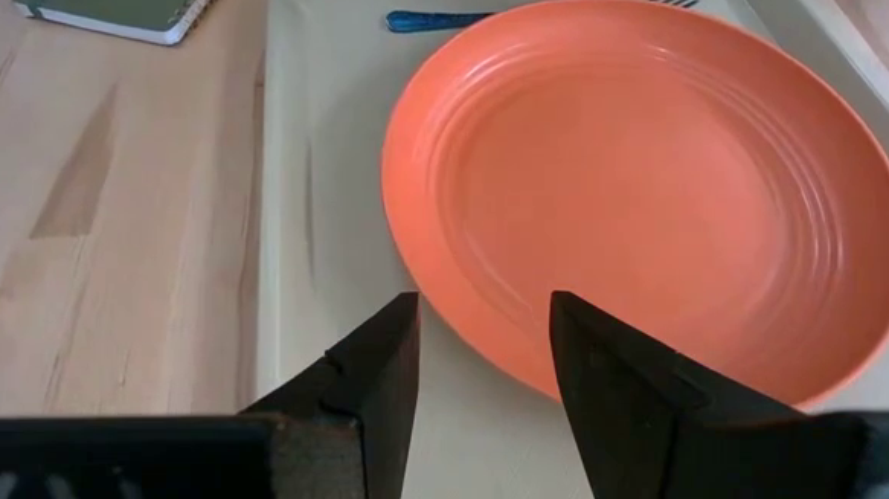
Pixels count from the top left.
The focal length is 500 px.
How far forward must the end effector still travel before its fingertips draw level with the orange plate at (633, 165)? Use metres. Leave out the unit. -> 0.167
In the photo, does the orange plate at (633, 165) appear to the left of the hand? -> Nope.
